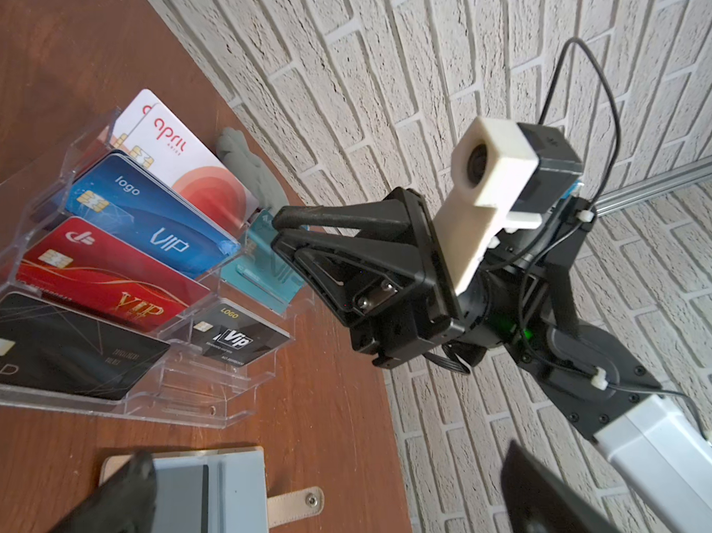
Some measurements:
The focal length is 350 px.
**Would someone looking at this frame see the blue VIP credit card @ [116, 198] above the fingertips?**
Yes.

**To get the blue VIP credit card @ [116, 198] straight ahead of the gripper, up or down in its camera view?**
Up.

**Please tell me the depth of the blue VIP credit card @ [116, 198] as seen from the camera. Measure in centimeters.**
17.3 cm.

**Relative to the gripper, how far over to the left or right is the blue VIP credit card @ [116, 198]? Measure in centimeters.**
Left by 10.4 cm.

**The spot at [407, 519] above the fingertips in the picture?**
No.

